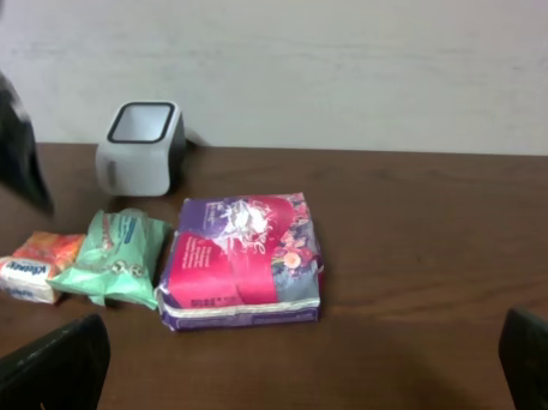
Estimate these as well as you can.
### If the picture were gradually cropped from its right side, which of the purple pack at (244, 263) or the scanner at (143, 142) would survive longer?
The scanner

### A robot must accept the correct claim about distance to the camera. Which does it accept: the purple pack at (244, 263) is nearer or the scanner at (143, 142) is nearer?
The purple pack is nearer

### If the robot turns its camera a little to the left, does the scanner at (143, 142) move toward the middle of the view?
Yes

### If the purple pack at (244, 263) and the scanner at (143, 142) swapped places, would the purple pack at (244, 263) look smaller to the camera afterward?
Yes

